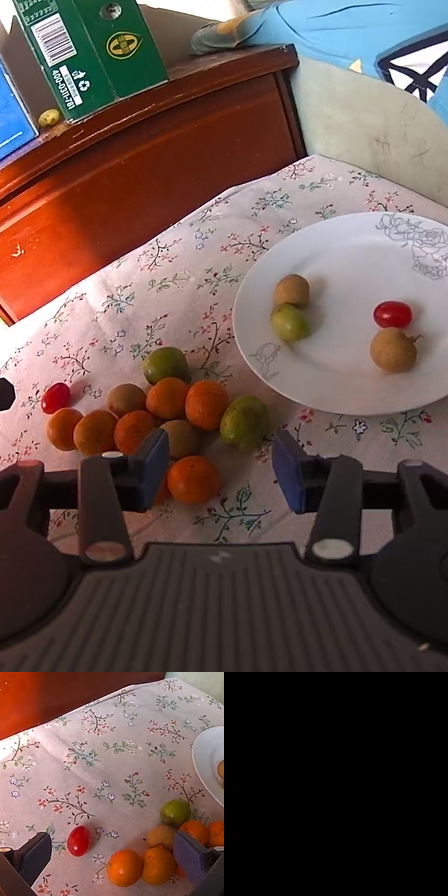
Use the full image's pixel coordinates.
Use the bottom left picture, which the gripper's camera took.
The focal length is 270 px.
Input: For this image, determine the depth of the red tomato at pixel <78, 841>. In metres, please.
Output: Close to 0.227 metres.
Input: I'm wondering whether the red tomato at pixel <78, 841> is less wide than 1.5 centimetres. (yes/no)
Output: no
